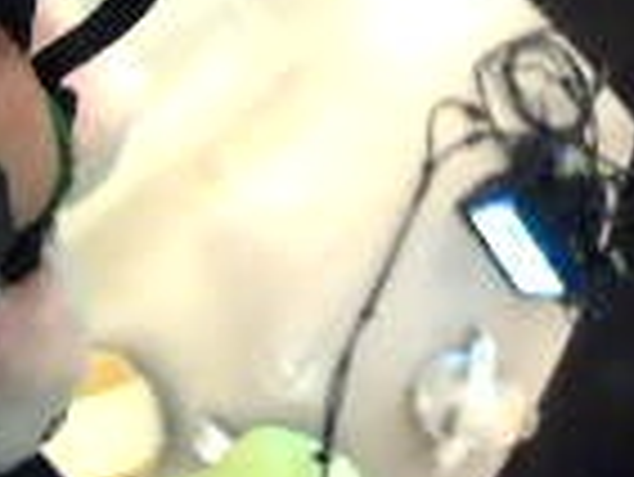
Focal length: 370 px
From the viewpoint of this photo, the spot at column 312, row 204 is 37.5 centimetres away.
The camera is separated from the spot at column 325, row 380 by 36.3 centimetres.
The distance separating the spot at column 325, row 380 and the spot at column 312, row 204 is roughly 18.0 centimetres.
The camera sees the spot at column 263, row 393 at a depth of 35.5 centimetres.
